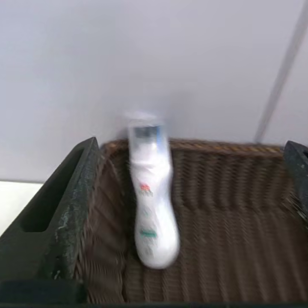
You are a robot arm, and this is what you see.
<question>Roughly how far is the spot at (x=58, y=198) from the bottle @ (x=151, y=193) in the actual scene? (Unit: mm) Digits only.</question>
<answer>200</answer>
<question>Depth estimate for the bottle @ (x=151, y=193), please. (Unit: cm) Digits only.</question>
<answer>28.7</answer>
